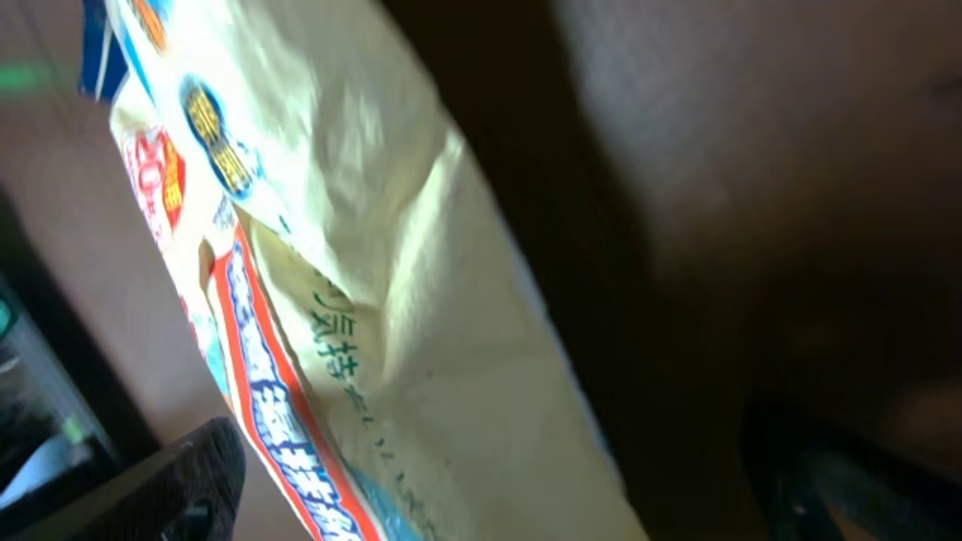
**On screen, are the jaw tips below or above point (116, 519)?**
above

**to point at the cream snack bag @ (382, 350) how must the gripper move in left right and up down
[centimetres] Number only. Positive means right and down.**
(-1.6, -2.4)

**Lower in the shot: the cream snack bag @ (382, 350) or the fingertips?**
the fingertips

